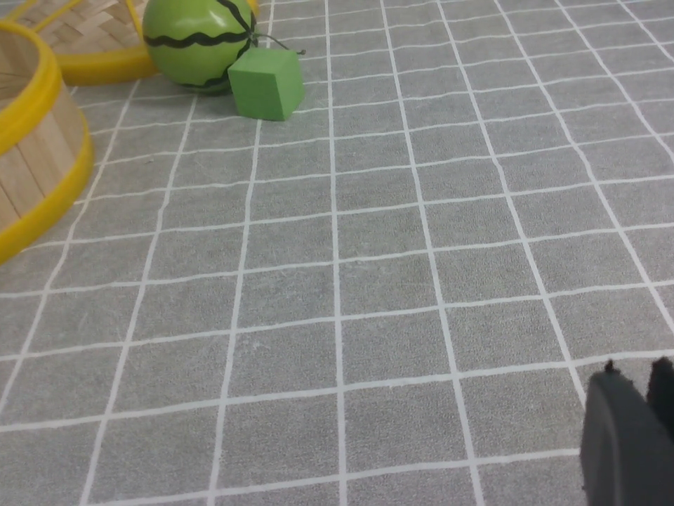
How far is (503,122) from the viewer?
15.80 inches

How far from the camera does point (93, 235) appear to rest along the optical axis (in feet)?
1.189

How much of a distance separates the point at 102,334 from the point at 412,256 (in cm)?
15.2

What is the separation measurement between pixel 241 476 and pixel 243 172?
20.1 centimetres

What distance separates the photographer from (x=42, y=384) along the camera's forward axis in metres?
0.289

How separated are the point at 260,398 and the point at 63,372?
0.306ft

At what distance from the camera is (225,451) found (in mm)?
251

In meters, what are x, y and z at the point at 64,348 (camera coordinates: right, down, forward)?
(-0.124, 0.044, 0.303)

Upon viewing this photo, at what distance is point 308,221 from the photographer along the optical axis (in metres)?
0.349

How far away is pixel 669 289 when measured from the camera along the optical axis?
0.921 ft

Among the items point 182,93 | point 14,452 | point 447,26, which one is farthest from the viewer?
point 447,26

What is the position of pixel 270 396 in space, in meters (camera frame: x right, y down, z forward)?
(-0.027, 0.060, 0.267)

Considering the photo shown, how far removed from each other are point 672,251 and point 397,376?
15.0 cm

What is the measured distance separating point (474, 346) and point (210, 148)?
0.227 m

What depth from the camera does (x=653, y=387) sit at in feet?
0.325

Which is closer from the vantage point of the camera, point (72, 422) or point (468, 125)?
point (72, 422)

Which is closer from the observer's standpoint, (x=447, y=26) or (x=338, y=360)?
(x=338, y=360)

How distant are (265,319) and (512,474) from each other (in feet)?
0.429

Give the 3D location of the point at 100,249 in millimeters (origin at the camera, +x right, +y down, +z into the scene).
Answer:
(-126, -2, 353)

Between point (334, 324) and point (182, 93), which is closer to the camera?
point (334, 324)

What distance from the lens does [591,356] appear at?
0.259m

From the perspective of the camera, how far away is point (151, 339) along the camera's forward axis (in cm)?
29.9

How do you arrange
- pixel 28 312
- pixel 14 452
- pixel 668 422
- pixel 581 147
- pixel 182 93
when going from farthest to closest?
1. pixel 182 93
2. pixel 581 147
3. pixel 28 312
4. pixel 14 452
5. pixel 668 422
